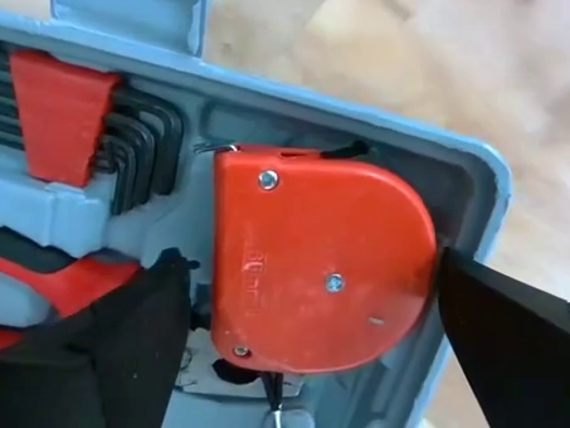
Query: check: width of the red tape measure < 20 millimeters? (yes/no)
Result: No
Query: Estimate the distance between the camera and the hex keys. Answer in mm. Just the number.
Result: 108
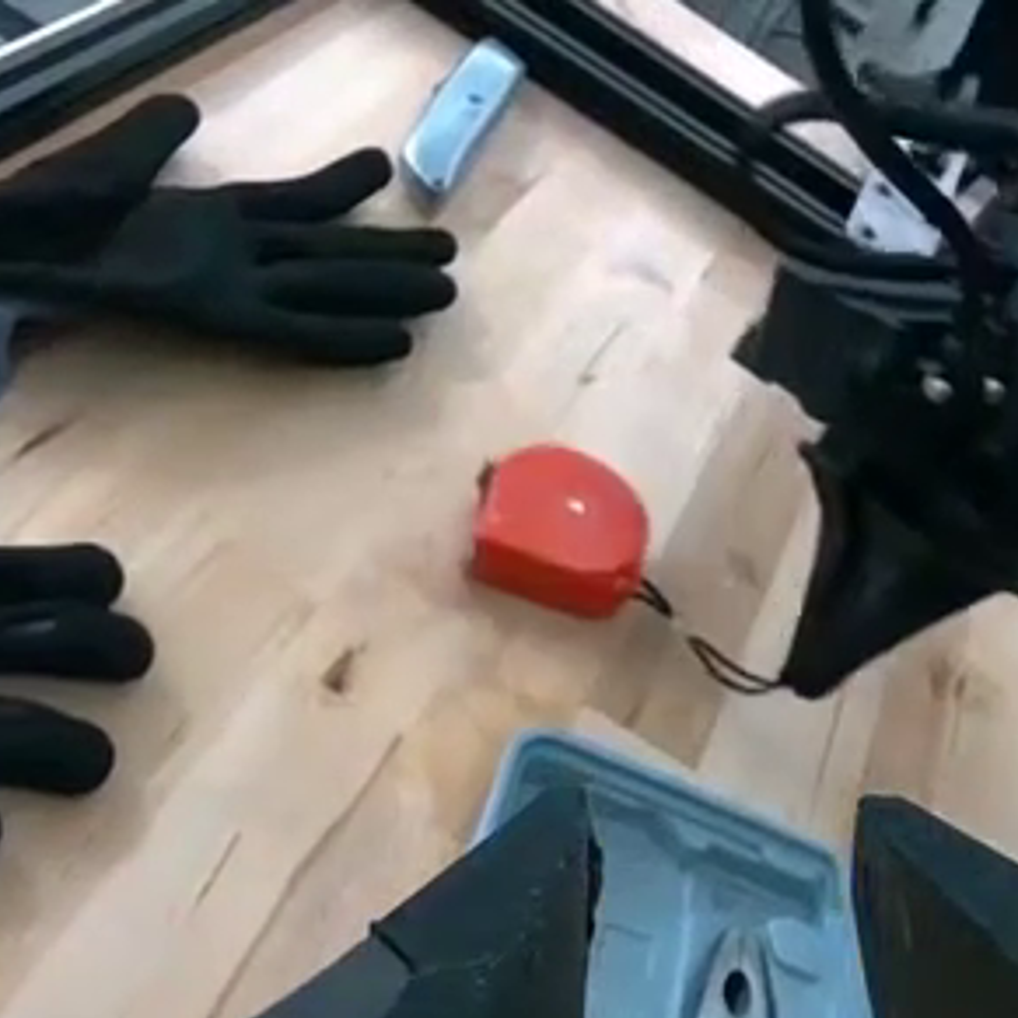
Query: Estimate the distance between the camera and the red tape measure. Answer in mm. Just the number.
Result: 385
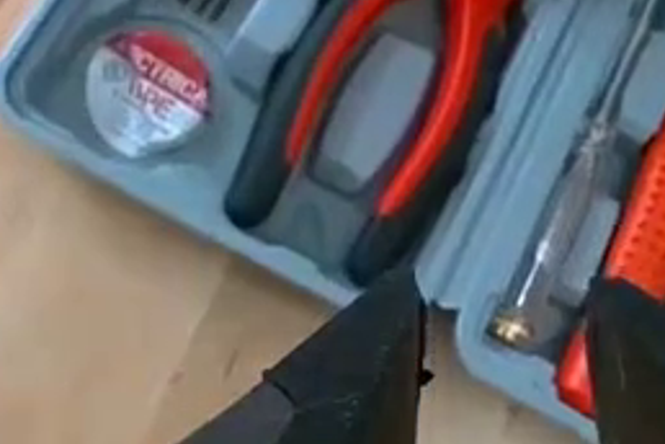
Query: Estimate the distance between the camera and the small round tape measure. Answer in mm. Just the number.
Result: 218
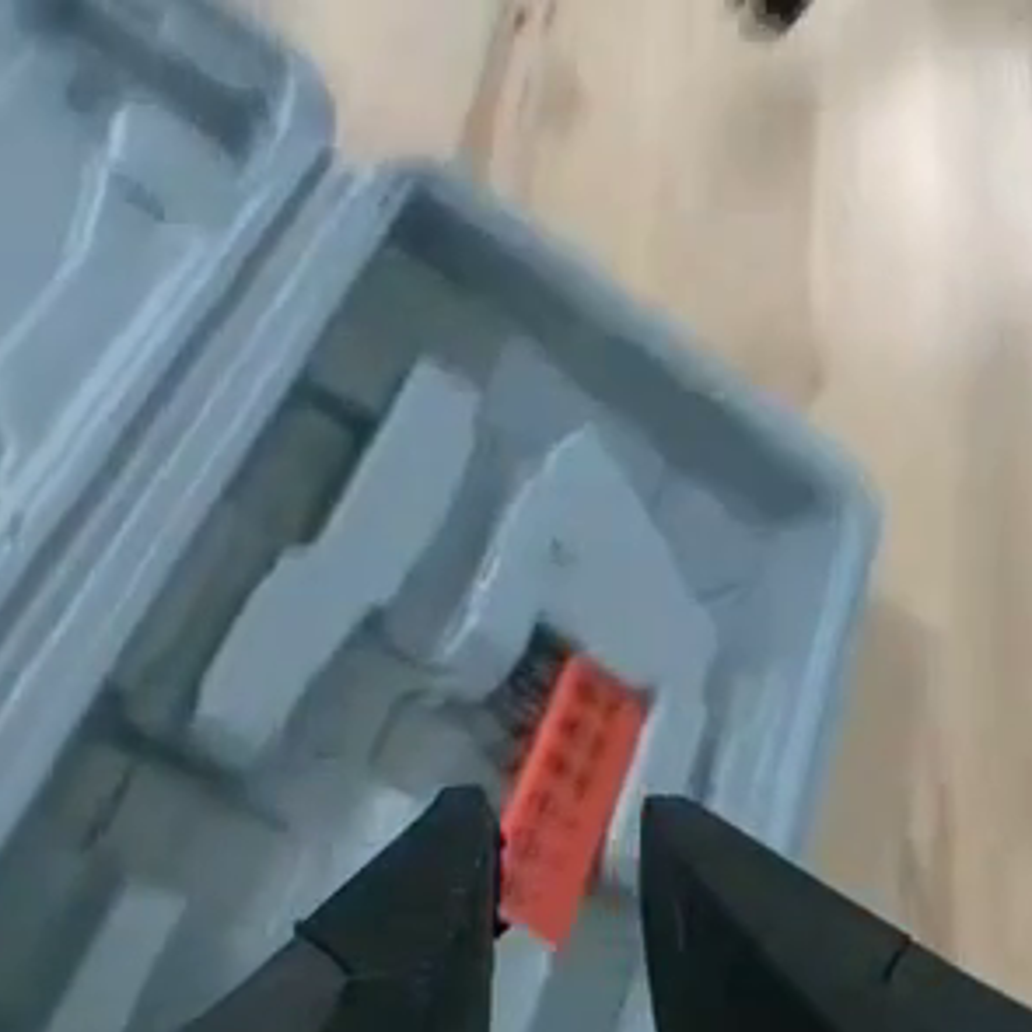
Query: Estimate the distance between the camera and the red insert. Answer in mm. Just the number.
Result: 190
